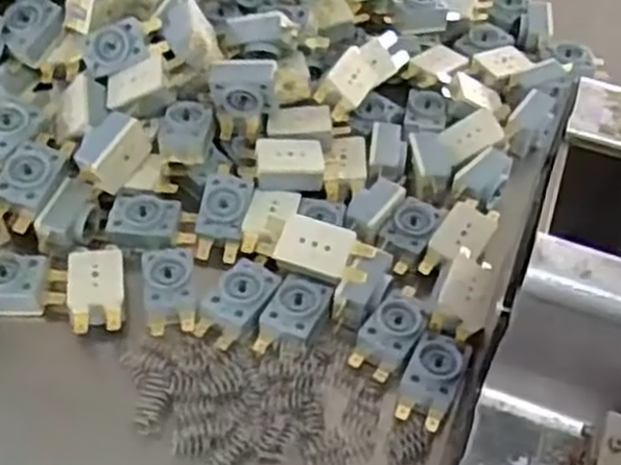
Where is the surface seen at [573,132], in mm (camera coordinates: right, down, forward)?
(104, -39, 306)

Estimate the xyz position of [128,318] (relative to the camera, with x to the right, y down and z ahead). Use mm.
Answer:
(-92, 44, 405)

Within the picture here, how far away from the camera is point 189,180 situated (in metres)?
0.47

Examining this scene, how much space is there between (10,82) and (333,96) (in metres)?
0.19

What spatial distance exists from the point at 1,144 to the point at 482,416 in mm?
295

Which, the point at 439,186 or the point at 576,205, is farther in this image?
the point at 439,186

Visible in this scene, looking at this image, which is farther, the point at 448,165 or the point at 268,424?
the point at 448,165

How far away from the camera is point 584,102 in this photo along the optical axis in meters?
0.32

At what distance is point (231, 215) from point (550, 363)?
20.3 centimetres

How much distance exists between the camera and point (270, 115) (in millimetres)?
467

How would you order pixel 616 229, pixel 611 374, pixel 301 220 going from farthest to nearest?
pixel 301 220
pixel 616 229
pixel 611 374

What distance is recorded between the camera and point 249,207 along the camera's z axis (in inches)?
17.15

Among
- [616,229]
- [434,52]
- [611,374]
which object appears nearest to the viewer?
[611,374]

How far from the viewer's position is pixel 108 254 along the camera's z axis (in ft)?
1.37

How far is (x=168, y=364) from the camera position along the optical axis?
0.39m

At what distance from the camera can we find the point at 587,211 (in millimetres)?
359

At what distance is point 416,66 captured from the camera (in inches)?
20.72

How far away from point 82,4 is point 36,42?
37 mm

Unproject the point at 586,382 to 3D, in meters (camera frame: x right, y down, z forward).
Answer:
(0.103, 0.056, 0.288)

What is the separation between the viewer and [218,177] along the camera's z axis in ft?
1.47

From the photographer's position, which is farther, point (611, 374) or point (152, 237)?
point (152, 237)

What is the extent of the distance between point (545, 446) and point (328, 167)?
22.7cm

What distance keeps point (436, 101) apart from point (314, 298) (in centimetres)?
17.7
